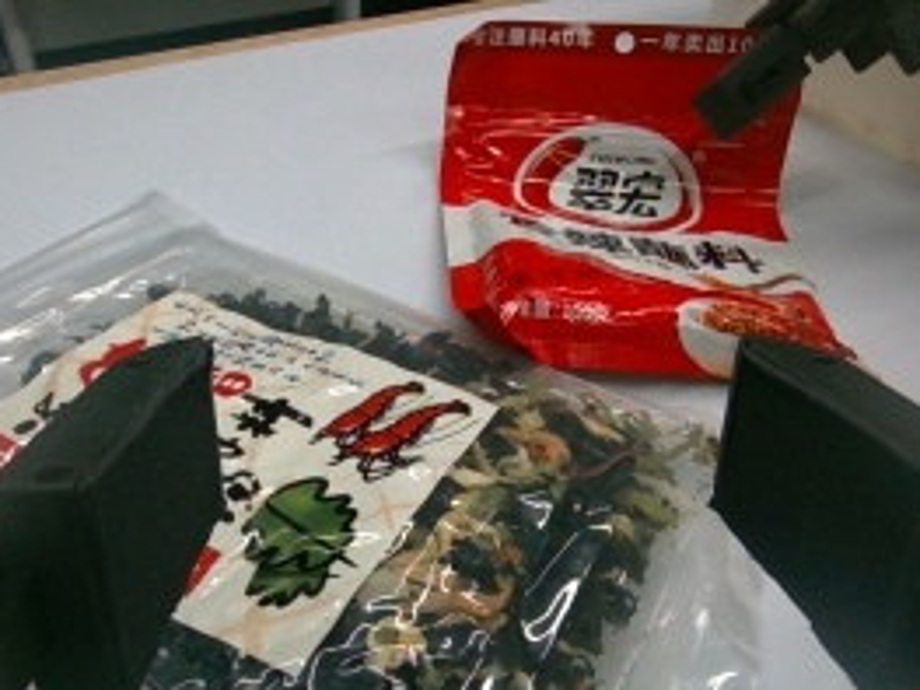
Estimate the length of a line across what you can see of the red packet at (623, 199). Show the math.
Physical size ≈ 15.9 cm
Endpoints: (442, 199), (778, 199)
Apparent size = 778 - 442 = 336 px
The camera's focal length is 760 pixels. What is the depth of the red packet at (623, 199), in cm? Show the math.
Depth = focal length · physical size / apparent size = 760 · 15.9 / 336 = 36.0 cm
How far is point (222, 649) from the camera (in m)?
0.157
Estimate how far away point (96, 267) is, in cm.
28.0
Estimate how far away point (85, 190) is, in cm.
33.2
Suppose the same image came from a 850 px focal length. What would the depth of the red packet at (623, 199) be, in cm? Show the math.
Depth = focal length · physical size / apparent size = 850 · 15.9 / 336 = 40.2 cm
